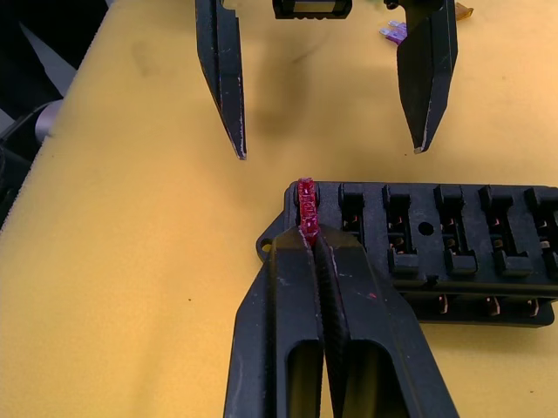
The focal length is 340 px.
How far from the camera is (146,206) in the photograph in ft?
0.506

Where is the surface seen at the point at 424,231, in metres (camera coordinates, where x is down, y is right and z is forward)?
(0.008, 0.052, 0.123)

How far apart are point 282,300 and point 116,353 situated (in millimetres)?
95

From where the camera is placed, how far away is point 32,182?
16.4 centimetres

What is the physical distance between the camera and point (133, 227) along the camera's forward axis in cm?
15.0

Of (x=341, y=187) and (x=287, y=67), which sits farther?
(x=287, y=67)

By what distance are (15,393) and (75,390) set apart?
2.1cm

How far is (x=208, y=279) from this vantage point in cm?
13.8

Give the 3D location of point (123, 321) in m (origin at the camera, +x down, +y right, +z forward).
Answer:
(0.044, -0.060, 0.131)

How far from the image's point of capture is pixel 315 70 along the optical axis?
19.6 cm

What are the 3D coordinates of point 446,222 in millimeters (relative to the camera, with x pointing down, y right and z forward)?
(5, 61, 124)

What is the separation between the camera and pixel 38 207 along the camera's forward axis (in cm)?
15.7

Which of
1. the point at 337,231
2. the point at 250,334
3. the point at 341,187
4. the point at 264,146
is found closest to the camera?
the point at 250,334

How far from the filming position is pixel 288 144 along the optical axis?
0.557 feet

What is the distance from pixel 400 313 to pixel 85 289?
12.5 cm

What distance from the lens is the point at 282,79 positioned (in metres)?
0.193

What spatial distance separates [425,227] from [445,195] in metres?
0.013

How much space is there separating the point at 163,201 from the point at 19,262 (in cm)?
6.4

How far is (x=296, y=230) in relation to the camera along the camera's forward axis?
91 millimetres

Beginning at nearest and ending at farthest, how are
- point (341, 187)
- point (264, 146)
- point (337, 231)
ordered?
point (337, 231), point (341, 187), point (264, 146)

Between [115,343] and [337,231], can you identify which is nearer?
[337,231]

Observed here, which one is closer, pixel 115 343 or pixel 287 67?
pixel 115 343

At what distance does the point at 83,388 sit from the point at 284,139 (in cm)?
13.3
